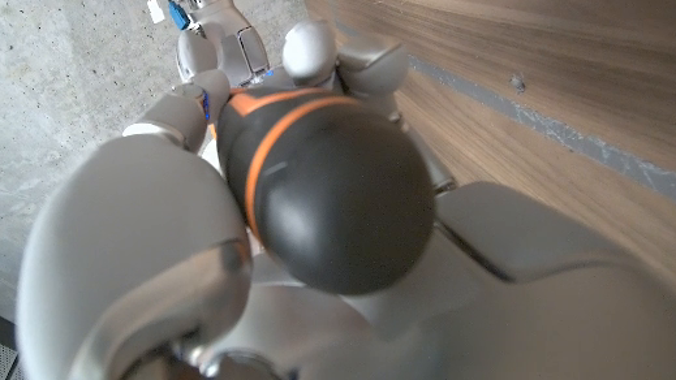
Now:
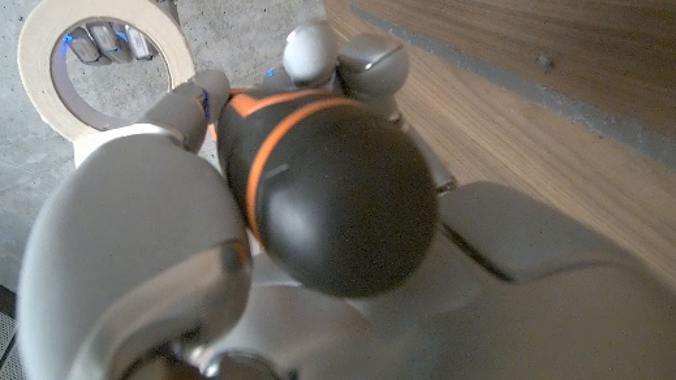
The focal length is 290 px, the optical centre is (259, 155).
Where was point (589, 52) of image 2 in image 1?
[554, 76]
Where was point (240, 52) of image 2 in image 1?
hidden
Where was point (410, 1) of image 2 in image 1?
[392, 22]
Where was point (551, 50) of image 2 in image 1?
[522, 72]
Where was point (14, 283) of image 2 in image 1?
[11, 311]
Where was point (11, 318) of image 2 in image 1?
[8, 347]
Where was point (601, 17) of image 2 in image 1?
[562, 46]
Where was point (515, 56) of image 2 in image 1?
[490, 76]
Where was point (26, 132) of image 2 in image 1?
[19, 158]
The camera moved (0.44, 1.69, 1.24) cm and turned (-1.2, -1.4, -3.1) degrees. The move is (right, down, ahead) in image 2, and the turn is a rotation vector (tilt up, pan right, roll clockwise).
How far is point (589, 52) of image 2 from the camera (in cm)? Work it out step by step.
Match in image 1: (554, 76)
Lens distortion: small, but non-square pixels can throw off triangulation
Estimated depth: about 18.9 cm
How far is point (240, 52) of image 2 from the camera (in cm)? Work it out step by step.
Match in image 1: hidden, so can't triangulate
Estimated depth: about 81.9 cm
